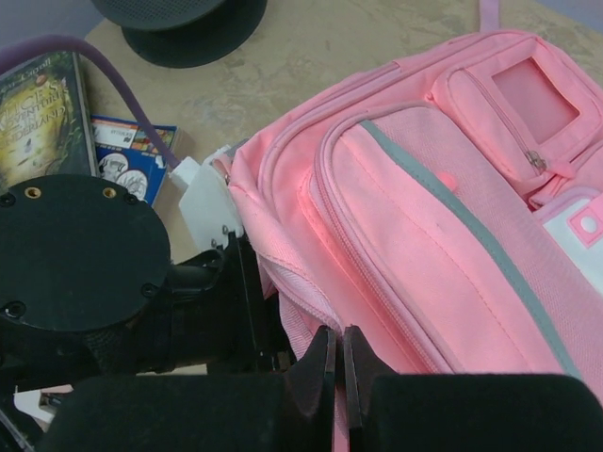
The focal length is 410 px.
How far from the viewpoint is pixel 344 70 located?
0.480 meters

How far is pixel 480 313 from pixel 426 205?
53mm

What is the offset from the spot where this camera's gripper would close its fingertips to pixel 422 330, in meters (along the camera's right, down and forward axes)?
(0.036, 0.005, 0.018)

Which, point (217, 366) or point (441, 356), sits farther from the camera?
point (217, 366)

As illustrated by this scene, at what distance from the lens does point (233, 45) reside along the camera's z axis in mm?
518

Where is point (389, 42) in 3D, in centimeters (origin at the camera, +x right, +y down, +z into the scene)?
(10.5, -21.8, 47.8)

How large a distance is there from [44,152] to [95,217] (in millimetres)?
402

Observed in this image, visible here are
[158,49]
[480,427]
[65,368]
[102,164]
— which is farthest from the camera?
[158,49]

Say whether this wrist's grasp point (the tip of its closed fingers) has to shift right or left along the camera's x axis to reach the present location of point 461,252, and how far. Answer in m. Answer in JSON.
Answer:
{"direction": "right", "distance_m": 0.057}

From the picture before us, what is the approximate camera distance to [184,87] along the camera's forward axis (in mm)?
520

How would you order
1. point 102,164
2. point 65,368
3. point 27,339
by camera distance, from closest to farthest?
point 27,339 → point 65,368 → point 102,164

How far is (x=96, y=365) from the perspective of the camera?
0.504ft

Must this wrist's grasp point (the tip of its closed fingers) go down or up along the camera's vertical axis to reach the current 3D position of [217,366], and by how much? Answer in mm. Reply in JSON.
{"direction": "down", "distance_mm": 39}

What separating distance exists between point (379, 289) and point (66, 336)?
11.1cm

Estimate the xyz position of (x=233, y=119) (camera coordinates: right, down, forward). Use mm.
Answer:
(-79, -125, 492)

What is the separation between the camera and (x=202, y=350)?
0.685 feet

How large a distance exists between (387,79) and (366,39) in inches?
11.76

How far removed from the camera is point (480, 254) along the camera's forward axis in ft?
0.575

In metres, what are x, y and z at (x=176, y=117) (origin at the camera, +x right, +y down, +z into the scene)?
(-0.148, -0.130, 0.509)

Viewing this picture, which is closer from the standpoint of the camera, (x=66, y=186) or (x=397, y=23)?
(x=66, y=186)

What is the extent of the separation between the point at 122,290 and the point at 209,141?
0.374m

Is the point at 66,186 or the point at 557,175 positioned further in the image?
the point at 557,175

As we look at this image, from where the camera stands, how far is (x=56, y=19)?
561 millimetres

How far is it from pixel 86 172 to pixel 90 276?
0.353 meters

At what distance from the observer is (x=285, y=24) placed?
0.517m

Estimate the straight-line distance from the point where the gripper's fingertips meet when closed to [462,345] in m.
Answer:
0.056

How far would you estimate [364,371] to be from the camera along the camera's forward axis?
0.297 ft
